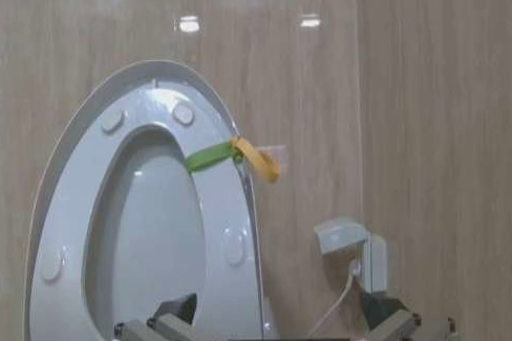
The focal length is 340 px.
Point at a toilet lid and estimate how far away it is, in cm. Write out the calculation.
Location: (154, 112)
Endpoints: (28, 241), (255, 224)
Span in the image = √((255 - 28)² + (241 - 224)²) = 228 px
Real span ≈ 38.4 cm
Depth = focal length × real span / span in the image = 340 × 38.4 / 228 = 57.3 cm
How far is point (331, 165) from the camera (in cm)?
91.0
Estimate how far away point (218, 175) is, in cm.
59.0
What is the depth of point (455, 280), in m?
0.504
